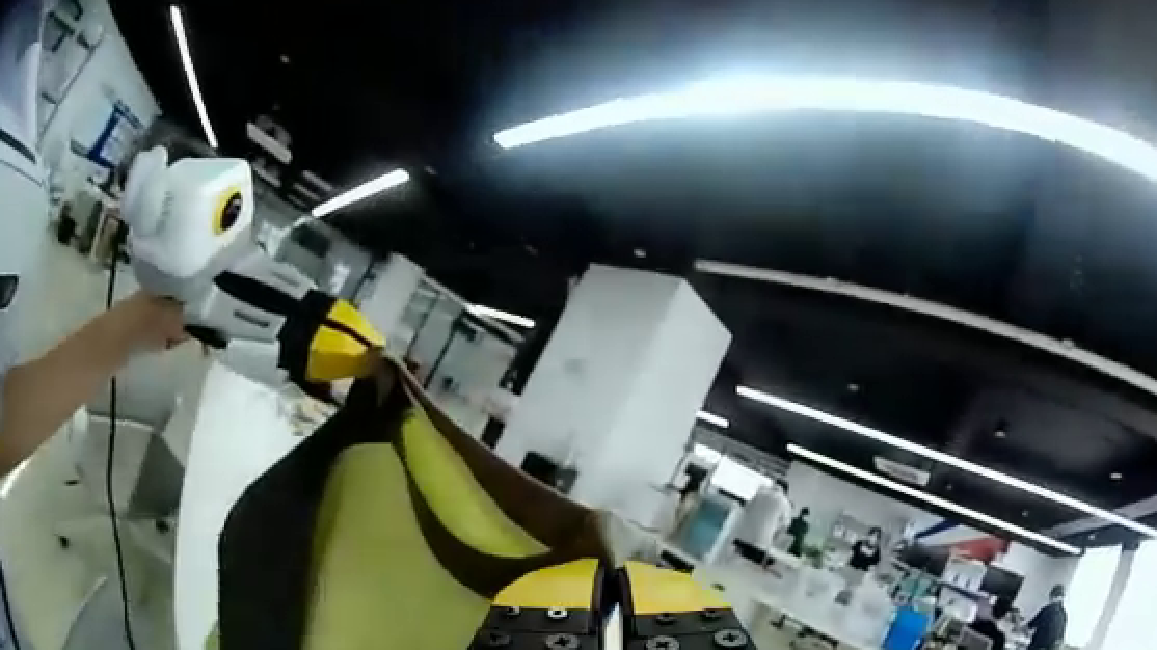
1. In a re-render with exponential distance fog, which would show weaker contrast, the white pillar at 611,399 or the white strip at 875,478?
the white strip
2. Which way, right or left, should the view swing so the shot moves off the white strip at 875,478 and onto the white pillar at 611,399?
left
3. If the robot exchanged the positions of the white pillar at 611,399 and the white strip at 875,478, would the white strip at 875,478 appear on the left or right of the white pillar at 611,399?
left
4. With focus locked on the white pillar at 611,399, does the white strip at 875,478 sit behind the focus or in front of the focus?
behind the focus
